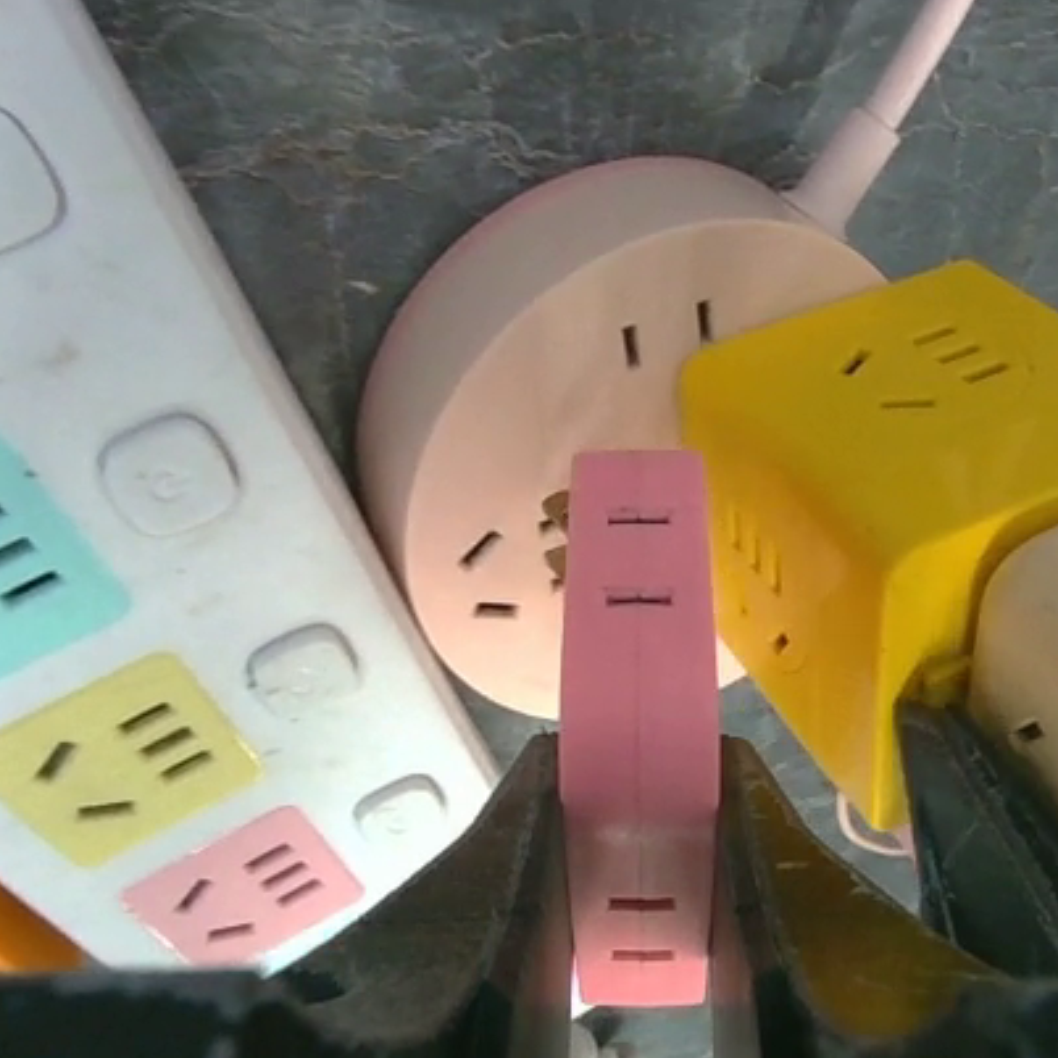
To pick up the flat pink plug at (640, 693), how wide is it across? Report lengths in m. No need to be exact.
0.02 m.
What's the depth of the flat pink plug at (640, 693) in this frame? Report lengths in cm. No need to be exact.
13 cm.
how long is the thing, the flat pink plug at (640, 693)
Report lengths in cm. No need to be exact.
7 cm.
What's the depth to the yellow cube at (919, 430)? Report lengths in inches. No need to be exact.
6 in.
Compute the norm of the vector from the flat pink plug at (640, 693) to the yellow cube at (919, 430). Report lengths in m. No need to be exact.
0.06 m.
